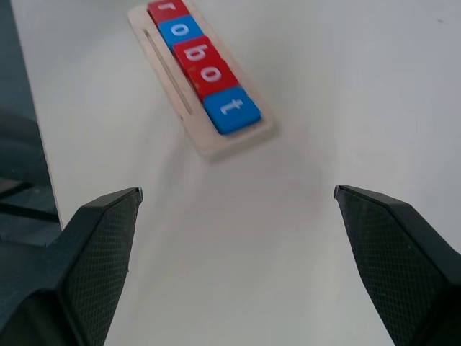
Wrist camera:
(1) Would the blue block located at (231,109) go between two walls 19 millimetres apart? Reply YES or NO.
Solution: NO
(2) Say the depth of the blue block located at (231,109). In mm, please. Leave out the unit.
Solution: 218
